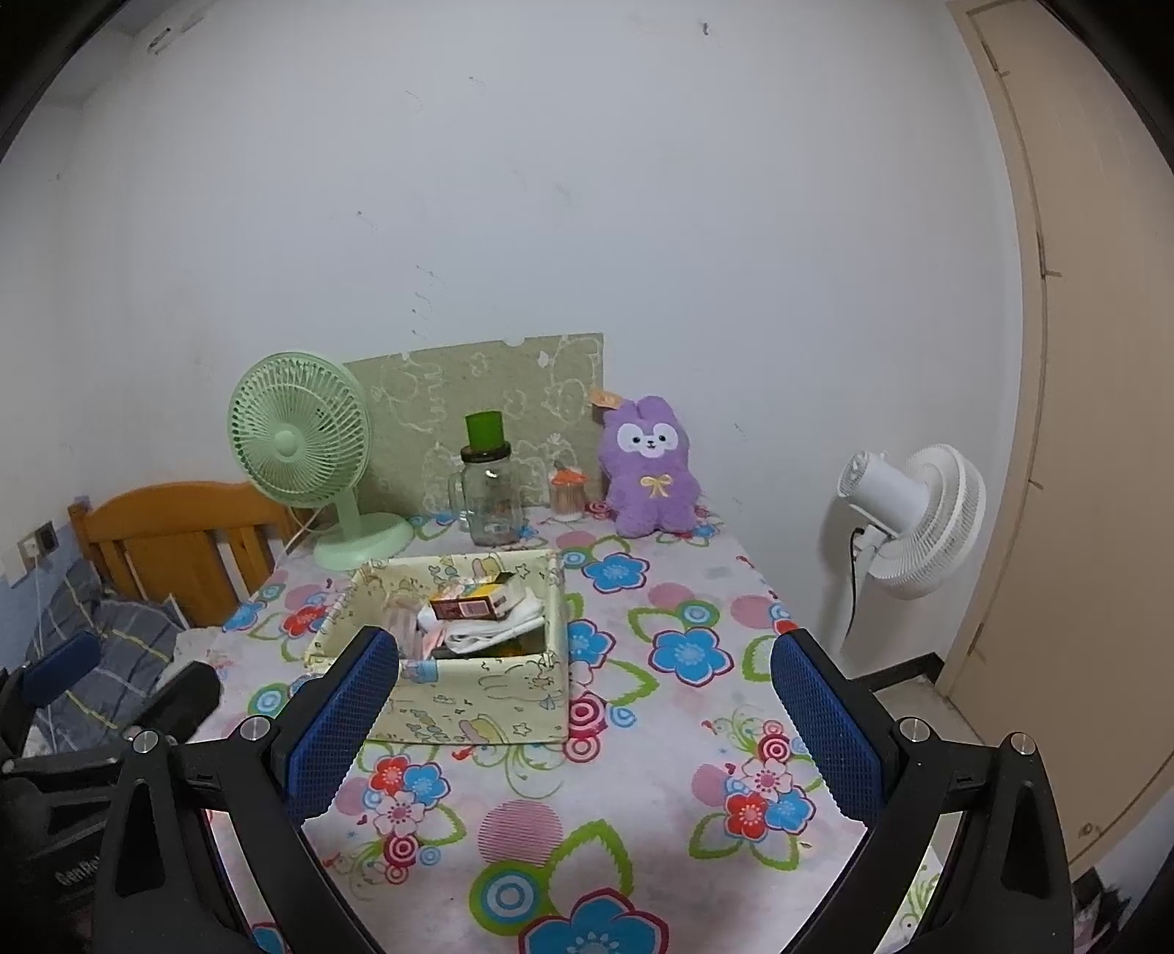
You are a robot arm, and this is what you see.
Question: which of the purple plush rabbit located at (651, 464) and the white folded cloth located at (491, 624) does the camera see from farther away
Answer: The purple plush rabbit, by depth.

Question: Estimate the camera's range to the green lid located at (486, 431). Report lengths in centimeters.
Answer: That's 60.1 centimeters.

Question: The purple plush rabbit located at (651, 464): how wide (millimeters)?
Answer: Looks like 124 millimeters.

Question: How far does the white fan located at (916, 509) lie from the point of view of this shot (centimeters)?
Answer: About 61.8 centimeters from the camera.

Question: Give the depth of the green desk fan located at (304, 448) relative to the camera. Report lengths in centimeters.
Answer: Looks like 48.8 centimeters.

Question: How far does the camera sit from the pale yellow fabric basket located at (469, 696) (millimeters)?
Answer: The depth is 296 millimeters.

